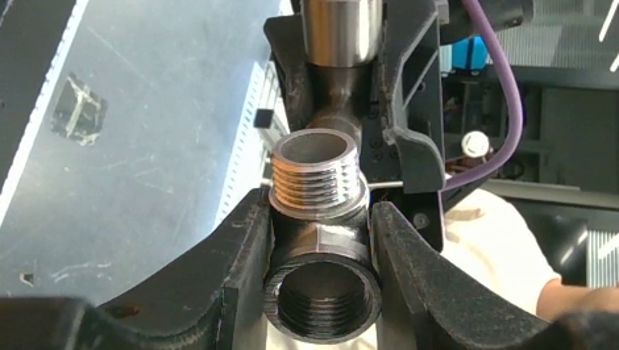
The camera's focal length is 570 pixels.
Of the spot at pixel (253, 288) and the spot at pixel (268, 211), the one farther from the camera is the spot at pixel (268, 211).
The range from the camera to the spot at pixel (229, 73) is 28.2 in.
The distance of the spot at pixel (174, 136) from the spot at pixel (253, 288) is about 21.2 in.
From the look of it, the spot at pixel (174, 136) is 23.6 in from the camera.
From where the picture was taken, the spot at pixel (249, 58) is about 30.5 in away.
Straight-line distance, the spot at pixel (268, 211) to the spot at pixel (249, 58): 26.6 in.
